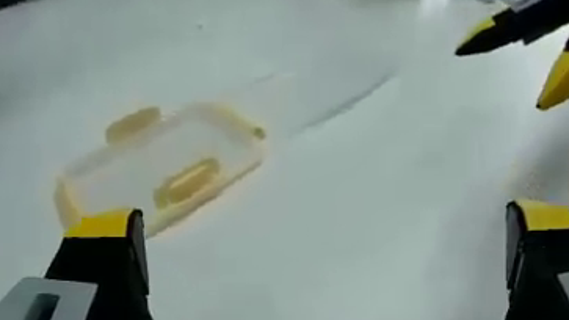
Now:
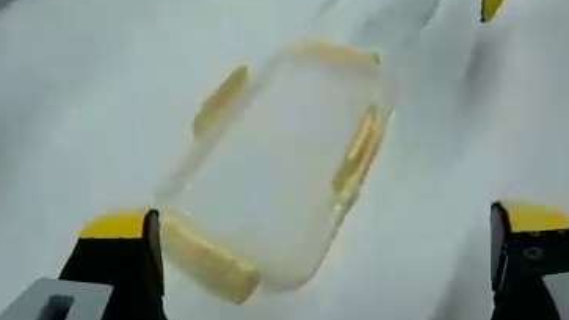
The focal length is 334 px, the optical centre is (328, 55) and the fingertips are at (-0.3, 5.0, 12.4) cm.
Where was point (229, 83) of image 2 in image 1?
[139, 116]
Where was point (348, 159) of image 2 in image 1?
[169, 188]
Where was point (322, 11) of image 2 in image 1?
[256, 83]
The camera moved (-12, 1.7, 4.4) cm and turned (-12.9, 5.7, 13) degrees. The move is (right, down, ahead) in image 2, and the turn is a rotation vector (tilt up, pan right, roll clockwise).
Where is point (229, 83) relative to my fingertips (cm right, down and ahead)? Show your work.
In image 1: (139, 116)
Lens distortion: too large to triangulate
Estimated depth ≈ 21.2 cm
Right of the camera ≈ -6.5 cm
Down from the camera ≈ 1.8 cm
From the fingertips = (right, down, depth) - fingertips = (-6.5, 1.8, 21.2) - (-0.3, 5.0, 12.4) = (-6.2, -3.2, 8.8) cm
Between the fingers? no
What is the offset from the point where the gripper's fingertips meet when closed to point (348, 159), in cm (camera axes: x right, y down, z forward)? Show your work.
In image 1: (169, 188)
Lens distortion: too large to triangulate
Estimated depth ≈ 16.1 cm
Right of the camera ≈ 1.0 cm
Down from the camera ≈ 5.2 cm
From the fingertips = (right, down, depth) - fingertips = (1.0, 5.2, 16.1) - (-0.3, 5.0, 12.4) = (1.3, 0.2, 3.7) cm
Between the fingers? no
